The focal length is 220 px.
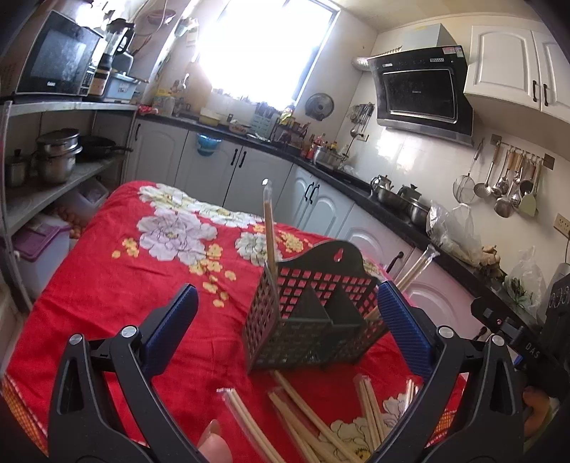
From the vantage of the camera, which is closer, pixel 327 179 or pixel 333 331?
pixel 333 331

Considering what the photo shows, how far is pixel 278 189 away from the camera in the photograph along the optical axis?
1.719m

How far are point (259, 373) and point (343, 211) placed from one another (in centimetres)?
90.1

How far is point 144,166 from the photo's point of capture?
51.72 inches

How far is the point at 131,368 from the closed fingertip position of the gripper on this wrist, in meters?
0.099

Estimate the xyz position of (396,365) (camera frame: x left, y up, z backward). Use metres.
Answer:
(-0.190, -0.235, -0.282)

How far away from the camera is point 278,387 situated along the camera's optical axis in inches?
7.90

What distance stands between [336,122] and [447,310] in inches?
83.53

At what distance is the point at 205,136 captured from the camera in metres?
1.363

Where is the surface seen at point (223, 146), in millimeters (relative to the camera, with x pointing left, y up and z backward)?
(428, 568, -1442)

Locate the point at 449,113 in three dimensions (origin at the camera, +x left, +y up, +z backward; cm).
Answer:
(-96.3, 66.7, -88.0)

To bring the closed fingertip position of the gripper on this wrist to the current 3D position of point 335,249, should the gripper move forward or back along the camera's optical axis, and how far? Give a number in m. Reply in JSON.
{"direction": "forward", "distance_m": 0.124}

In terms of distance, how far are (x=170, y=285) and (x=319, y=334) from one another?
0.719ft

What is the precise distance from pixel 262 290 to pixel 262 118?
6.680 feet

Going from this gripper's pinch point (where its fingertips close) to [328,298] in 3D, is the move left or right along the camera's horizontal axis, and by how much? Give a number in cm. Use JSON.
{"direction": "right", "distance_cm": 6.1}

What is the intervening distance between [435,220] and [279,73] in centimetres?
206.5

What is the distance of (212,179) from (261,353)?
149.7 cm

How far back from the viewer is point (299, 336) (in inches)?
8.00

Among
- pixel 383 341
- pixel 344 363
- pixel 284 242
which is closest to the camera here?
pixel 344 363

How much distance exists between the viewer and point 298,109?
1.969 meters

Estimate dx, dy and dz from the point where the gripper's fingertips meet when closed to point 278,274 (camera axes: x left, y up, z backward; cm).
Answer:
(0.7, -2.0, -11.8)

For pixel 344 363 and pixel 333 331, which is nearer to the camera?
pixel 333 331

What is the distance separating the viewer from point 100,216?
32.3 cm

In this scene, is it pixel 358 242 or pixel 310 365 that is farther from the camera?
pixel 358 242

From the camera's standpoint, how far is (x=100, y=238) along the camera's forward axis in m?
0.281

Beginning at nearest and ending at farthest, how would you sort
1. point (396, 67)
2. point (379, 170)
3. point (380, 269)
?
point (380, 269)
point (396, 67)
point (379, 170)

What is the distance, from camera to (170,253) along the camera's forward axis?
345 mm
